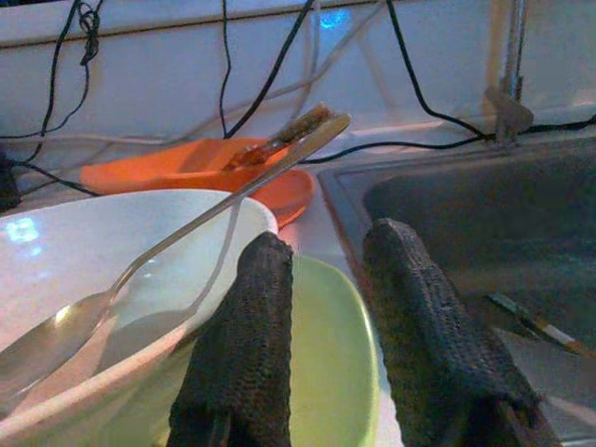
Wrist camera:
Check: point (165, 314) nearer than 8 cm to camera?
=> No
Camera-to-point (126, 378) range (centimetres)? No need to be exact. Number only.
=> 8
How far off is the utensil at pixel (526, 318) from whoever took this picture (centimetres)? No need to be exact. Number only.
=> 46
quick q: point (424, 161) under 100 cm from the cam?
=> Yes
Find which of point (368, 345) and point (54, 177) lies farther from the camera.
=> point (54, 177)
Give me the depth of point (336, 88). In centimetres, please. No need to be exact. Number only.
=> 51
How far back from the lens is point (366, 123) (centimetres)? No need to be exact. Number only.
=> 53
